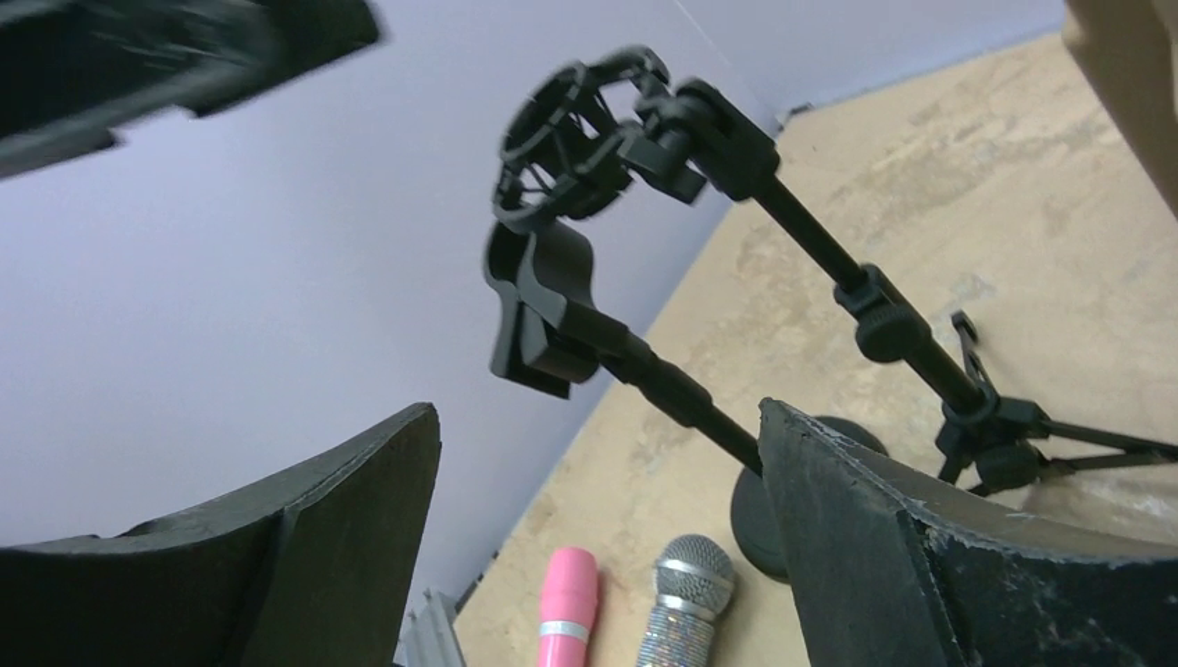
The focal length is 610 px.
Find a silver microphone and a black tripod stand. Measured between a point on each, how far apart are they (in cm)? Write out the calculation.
Silver microphone: pixel (693, 566), depth ≈ 36.6 cm
Black tripod stand: pixel (574, 152), depth ≈ 23.1 cm
Difference in the image plane ≈ 21.9 cm
Depth difference = 36.6 − 23.1 = 13.5 cm
Straight-line distance = √(difference in the image plane² + depth difference²) = √(21.9² + 13.5²) = 25.7 cm
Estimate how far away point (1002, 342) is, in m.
0.343
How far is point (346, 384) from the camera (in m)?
0.637
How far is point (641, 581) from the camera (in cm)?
45.7
